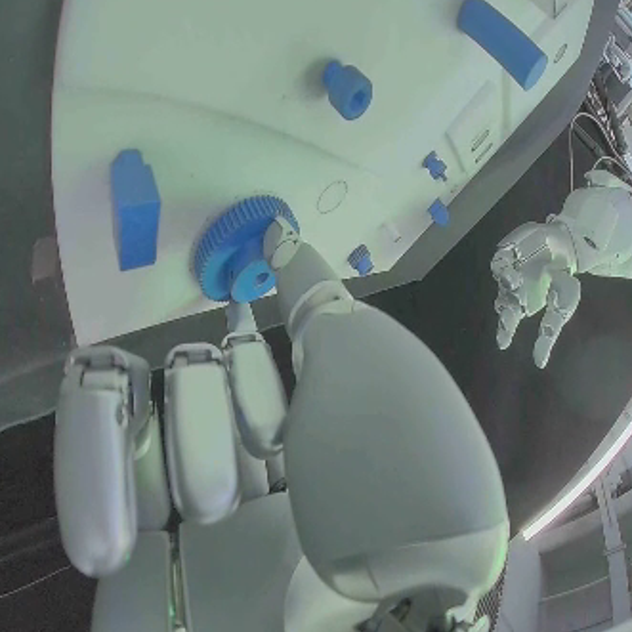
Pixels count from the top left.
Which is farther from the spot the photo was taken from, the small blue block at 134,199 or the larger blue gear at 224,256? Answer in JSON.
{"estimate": "larger blue gear"}
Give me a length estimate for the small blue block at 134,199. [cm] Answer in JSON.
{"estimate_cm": 3.1}
